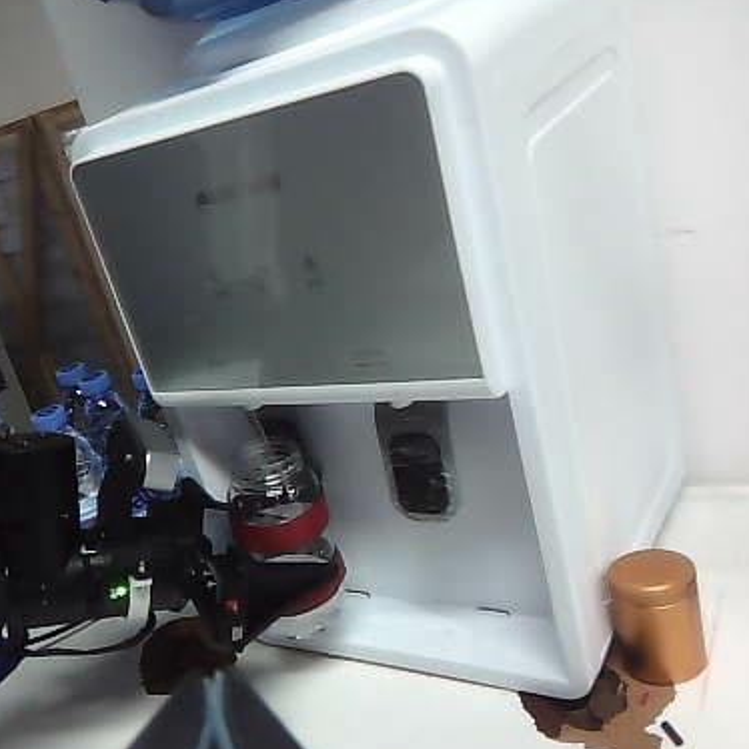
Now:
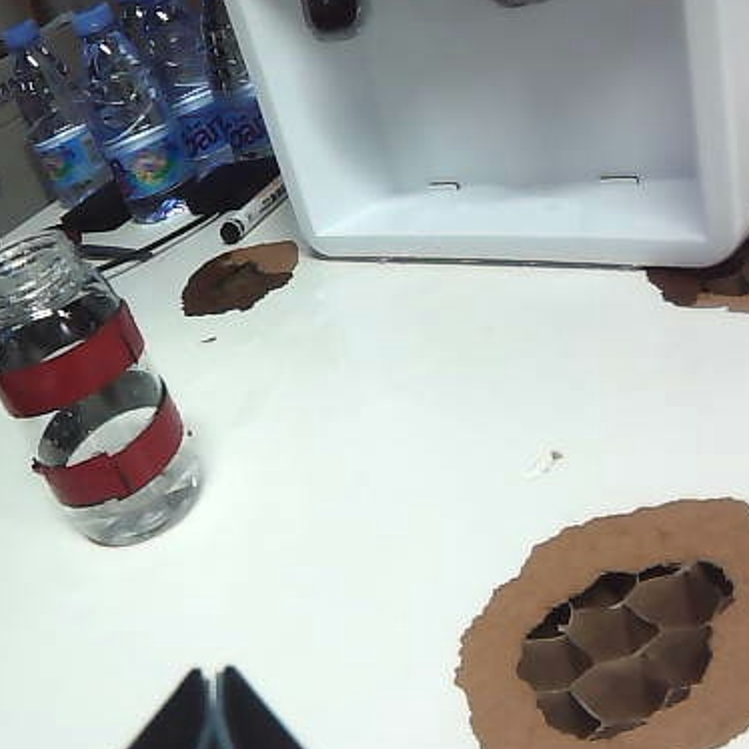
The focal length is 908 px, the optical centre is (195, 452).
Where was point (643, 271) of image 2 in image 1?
[518, 694]
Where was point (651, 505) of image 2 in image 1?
out of view
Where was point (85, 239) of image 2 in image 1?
hidden
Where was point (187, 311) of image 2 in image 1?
[148, 688]
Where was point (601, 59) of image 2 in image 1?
[473, 536]
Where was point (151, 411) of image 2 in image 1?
out of view
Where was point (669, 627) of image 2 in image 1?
out of view
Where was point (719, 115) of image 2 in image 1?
[563, 605]
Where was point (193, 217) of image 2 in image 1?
hidden
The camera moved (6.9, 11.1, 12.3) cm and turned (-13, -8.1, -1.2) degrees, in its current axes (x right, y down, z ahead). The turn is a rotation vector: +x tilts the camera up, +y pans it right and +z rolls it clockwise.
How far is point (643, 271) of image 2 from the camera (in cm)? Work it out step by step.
Same point in image 1: (518, 694)
Lens distortion: small
With the camera's turn undone = (518, 694) rotated by (13, 8.1, 1.2) degrees = (654, 498)
Parallax in y = 498 - 271 = 227 px
Pixels from centre = 498 - 452 = 46 px
Depth = (focal length × move down - pixels from centre × move ahead) / parallax = (908 × 11.1 - 46 × 12.3) / 227 = (10078.8 - 565.8) / 227 = 9513 / 227 = 41.9 cm
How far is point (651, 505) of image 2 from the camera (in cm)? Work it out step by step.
Same point in image 1: out of view, so can't triangulate
Depth by eye ≈ 30.4 cm
